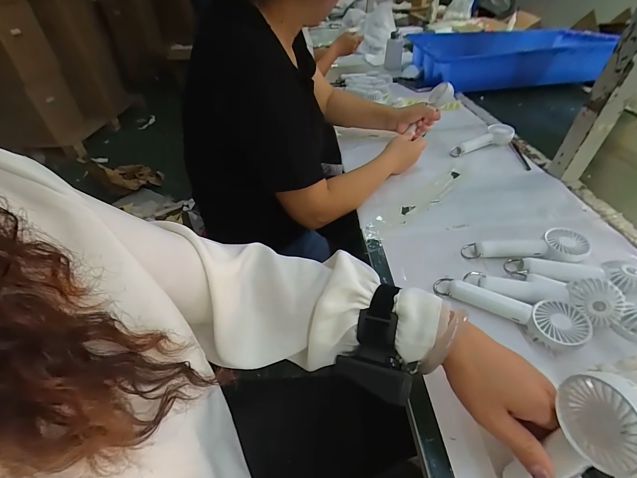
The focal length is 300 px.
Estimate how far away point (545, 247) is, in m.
0.434
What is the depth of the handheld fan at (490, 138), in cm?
71.5
